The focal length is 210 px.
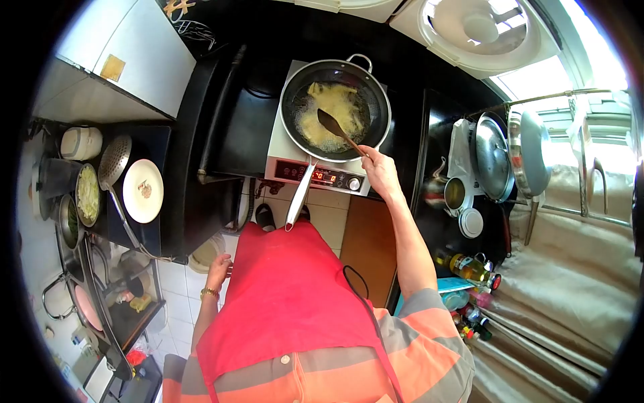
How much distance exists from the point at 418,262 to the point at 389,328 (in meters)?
0.20

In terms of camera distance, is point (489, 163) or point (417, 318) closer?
point (417, 318)

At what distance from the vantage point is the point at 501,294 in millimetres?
597

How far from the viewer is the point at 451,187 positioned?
26.59 inches

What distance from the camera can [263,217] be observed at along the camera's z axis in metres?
1.34

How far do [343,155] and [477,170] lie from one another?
50.5cm

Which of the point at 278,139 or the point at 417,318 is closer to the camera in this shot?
the point at 417,318

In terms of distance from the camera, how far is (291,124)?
1.906ft

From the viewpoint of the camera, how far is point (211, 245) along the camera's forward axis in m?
1.11

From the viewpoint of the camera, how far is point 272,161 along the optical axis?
2.014 ft

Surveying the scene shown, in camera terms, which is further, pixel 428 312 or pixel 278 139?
pixel 278 139

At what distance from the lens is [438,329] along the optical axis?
0.797 ft

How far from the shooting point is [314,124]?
593 mm

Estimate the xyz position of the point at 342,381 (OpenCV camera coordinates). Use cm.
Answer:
(0.9, 17.6, 15.5)

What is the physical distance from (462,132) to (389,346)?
2.386 ft

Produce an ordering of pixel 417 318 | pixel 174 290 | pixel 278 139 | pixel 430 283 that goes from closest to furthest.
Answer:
pixel 417 318 < pixel 430 283 < pixel 278 139 < pixel 174 290

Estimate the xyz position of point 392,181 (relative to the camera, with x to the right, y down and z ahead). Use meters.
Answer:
(0.132, -0.061, 0.446)

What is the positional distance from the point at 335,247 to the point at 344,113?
1.15 metres

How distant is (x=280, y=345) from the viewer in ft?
0.62

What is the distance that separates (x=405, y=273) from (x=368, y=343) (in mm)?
252

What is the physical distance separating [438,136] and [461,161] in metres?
0.14

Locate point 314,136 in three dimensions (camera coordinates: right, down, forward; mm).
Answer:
(-58, -218, 601)

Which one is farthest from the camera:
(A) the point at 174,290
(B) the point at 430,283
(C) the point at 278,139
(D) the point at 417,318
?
(A) the point at 174,290
